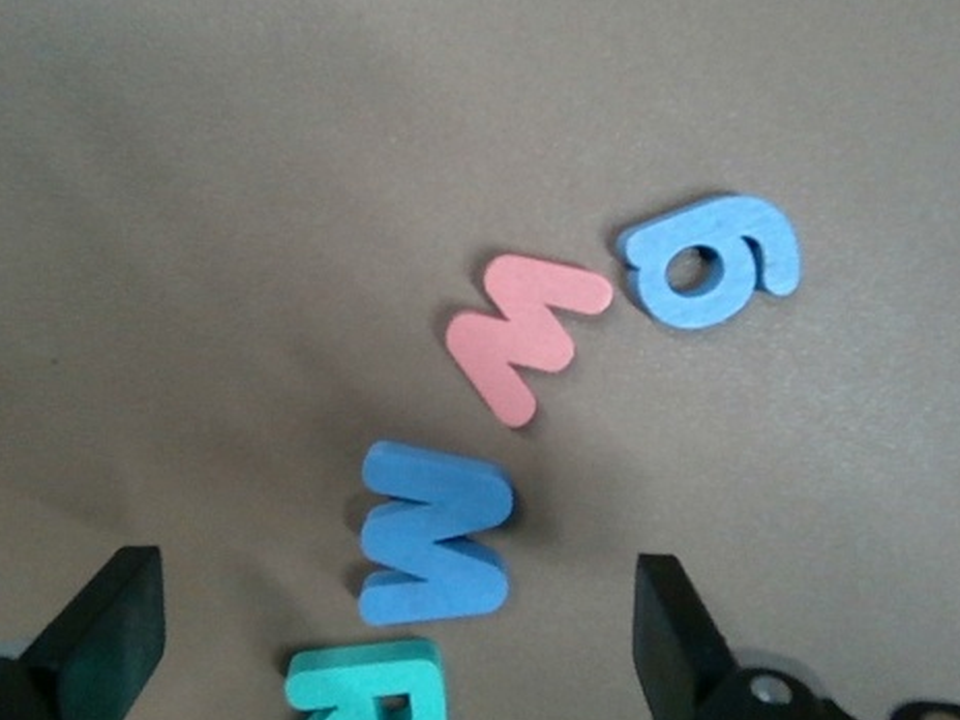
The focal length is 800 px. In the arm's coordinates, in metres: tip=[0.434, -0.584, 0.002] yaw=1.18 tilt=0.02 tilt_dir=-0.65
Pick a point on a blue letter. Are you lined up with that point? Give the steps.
Blue letter: at (447, 576)
Spot straight below the gripper: (401, 586)
Error right in the picture ≈ 0.010 m
Error up in the picture ≈ 0.003 m
Picture right, in the arm's axes = (cos(yaw), sin(yaw)) = (cos(1.18), sin(1.18)) = (0.381, 0.925)
Picture up, in the arm's axes = (-sin(yaw), cos(yaw)) = (-0.925, 0.381)
Move = error right * picture right + error up * picture up = 0.010 * (0.381, 0.925) + 0.003 * (-0.925, 0.381) = (0.001, 0.010) m
New position = tip + move = (0.434, -0.584) + (0.001, 0.010) = (0.435, -0.574) m
Length of the move = sqrt(0.001^2 + 0.010^2) = 0.010 m
Lined up (within 0.02 m)? 0.010 < 0.02, so yes
